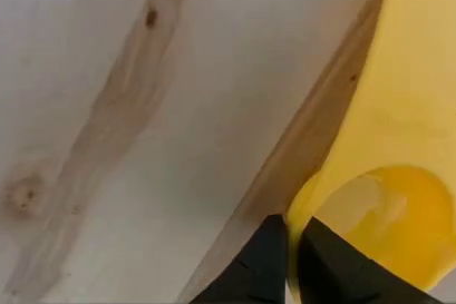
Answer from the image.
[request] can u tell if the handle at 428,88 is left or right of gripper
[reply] Right.
